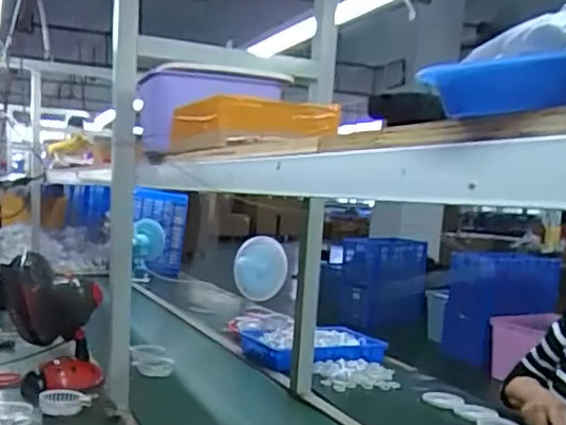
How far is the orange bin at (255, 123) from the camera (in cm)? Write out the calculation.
Edges: (170, 127), (340, 108)
Real size ≈ 26.1 cm
Size in pixels = √((340 - 170)² + (127 - 108)²) = 171 px
Focal length ≈ 630 px
Depth = focal length × real size / size in pixels = 630 × 26.1 / 171 = 96.2 cm
